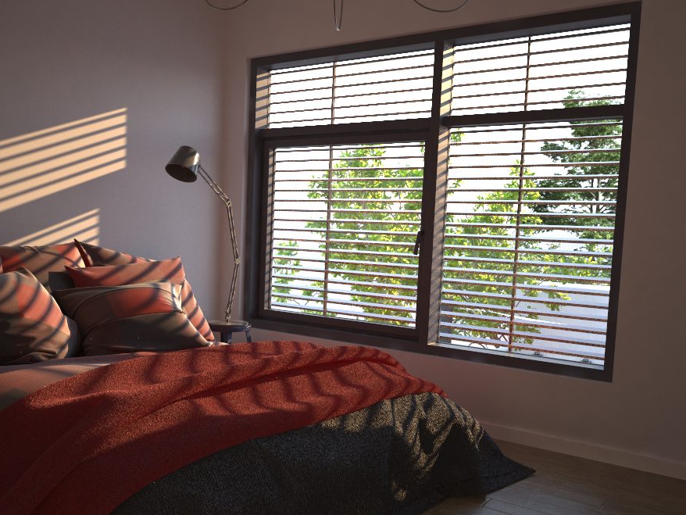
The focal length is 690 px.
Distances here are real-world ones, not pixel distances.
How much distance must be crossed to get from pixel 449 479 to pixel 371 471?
61 centimetres

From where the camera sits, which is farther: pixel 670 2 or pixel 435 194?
pixel 435 194

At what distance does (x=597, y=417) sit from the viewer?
11.9 feet

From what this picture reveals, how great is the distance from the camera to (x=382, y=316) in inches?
180

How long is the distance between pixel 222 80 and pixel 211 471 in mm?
3654

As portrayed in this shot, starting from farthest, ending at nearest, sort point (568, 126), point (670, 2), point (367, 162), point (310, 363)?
point (367, 162), point (568, 126), point (670, 2), point (310, 363)

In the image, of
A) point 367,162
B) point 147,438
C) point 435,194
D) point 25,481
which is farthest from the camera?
point 367,162

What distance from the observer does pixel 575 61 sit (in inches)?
152

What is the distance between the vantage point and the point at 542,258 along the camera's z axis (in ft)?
13.0

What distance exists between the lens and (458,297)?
425cm

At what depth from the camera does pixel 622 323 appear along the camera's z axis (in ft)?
11.6

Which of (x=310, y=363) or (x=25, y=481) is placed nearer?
(x=25, y=481)

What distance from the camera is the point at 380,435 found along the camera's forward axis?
2.65 m

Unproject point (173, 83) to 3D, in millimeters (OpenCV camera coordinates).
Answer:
(-1140, -1171, 4708)

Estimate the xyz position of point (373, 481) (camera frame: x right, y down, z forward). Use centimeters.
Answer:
(12, 85, 258)

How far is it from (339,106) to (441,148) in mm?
890

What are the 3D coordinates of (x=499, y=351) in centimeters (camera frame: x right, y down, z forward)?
(93, 56, 410)

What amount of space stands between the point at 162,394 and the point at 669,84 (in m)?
2.80

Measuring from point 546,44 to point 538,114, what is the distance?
397mm

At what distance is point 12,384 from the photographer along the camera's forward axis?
2.52 meters

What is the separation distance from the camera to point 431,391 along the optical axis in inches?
126

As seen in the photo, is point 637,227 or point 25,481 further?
point 637,227

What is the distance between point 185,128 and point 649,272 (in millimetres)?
3094
